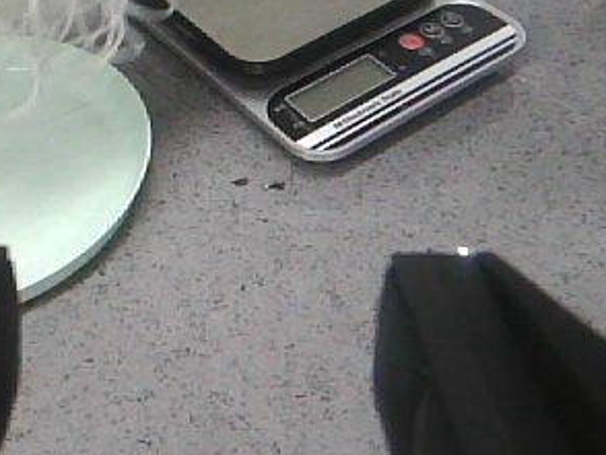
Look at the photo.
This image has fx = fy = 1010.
How far away does the surface at <411, 171> sit from the point where this was shot, in cm?
47.9
Can you tell how far the surface at <75, 182> is from the camera, in cm?
46.2
What's the depth to the surface at <149, 138>, in cm?
46.3
